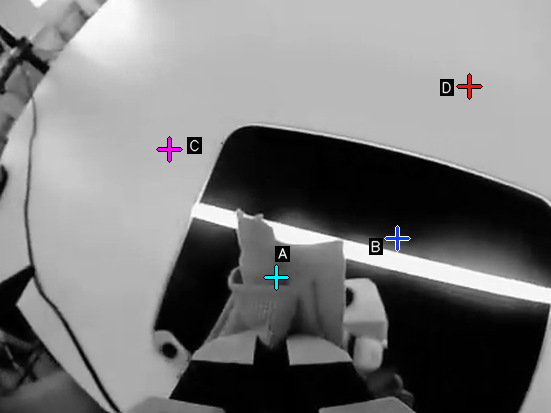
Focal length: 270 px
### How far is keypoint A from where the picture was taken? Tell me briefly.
109mm, roughly.

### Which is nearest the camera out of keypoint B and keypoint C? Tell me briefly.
Looks like keypoint B.

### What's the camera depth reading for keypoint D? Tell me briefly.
The depth is 155mm.

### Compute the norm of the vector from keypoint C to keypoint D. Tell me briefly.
Looks like 241mm.

